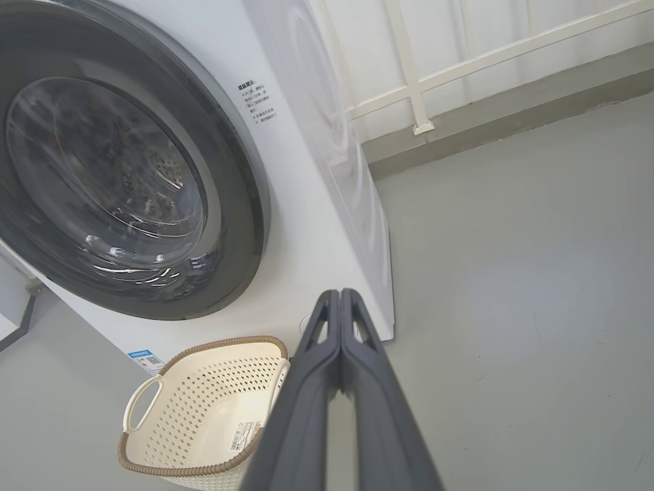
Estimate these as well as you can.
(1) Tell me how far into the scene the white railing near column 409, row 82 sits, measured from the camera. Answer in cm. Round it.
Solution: 111 cm
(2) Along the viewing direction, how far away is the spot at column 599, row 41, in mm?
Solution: 1052 mm
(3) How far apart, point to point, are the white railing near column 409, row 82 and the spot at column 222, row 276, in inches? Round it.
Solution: 37 in
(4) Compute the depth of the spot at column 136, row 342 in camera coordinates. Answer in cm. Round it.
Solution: 69 cm
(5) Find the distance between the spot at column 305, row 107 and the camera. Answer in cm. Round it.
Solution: 43 cm
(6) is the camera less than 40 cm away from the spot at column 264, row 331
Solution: no
